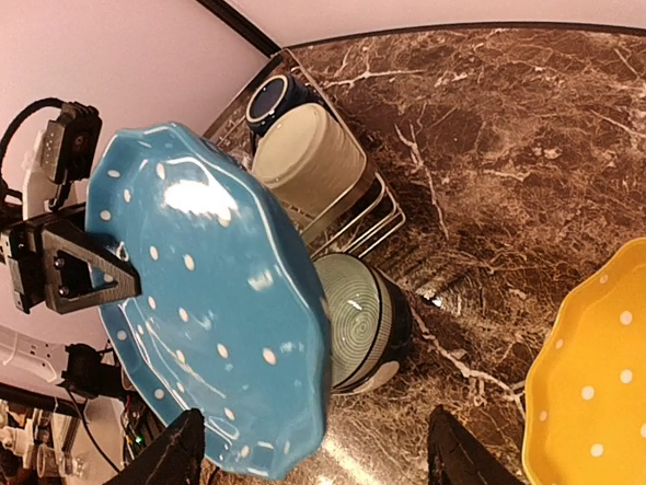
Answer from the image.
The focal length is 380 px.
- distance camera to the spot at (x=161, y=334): 205 millimeters
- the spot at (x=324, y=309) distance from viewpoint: 123 millimeters
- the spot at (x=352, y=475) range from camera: 295 millimeters
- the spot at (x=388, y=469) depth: 277 millimeters
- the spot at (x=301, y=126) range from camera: 348 millimeters
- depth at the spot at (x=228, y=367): 169 millimeters
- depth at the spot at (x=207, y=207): 149 millimeters
